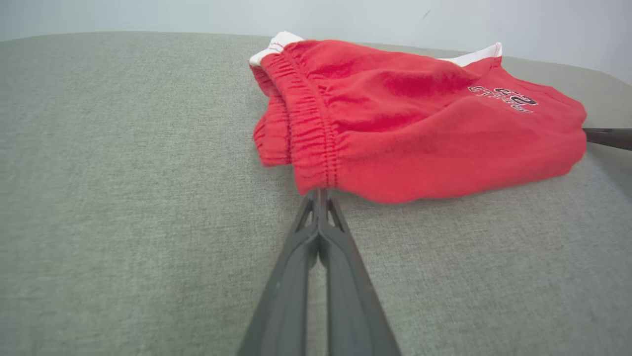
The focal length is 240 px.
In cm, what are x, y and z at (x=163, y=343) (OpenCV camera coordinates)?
(-6.1, 6.8, 9.2)

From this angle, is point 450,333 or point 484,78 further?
point 484,78

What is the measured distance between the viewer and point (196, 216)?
4.82 inches

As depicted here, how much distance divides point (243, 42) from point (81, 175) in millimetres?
190

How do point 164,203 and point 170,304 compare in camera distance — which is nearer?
point 170,304

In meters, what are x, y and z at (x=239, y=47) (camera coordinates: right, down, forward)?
(-0.076, -0.126, 0.239)

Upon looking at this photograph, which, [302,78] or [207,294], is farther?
[302,78]

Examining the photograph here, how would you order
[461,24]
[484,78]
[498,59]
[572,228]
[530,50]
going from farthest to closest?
[530,50] > [461,24] > [498,59] > [484,78] > [572,228]

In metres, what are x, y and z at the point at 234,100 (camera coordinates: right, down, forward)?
(-0.060, -0.054, 0.179)

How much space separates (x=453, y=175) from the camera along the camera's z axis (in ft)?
0.453

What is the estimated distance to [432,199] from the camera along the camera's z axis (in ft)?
0.478

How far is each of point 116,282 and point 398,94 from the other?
0.580ft

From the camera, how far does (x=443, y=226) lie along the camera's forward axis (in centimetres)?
13.6

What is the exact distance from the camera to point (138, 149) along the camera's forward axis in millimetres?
143

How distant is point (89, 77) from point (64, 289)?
6.66 inches

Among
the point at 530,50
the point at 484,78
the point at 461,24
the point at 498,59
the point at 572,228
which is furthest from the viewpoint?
the point at 530,50

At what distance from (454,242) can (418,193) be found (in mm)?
36

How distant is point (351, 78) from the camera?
135 mm

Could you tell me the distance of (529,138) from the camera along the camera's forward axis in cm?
16.3

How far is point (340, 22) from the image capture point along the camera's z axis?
0.426 metres

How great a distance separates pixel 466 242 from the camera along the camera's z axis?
0.132 meters

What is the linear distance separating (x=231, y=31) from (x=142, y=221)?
1.293 ft
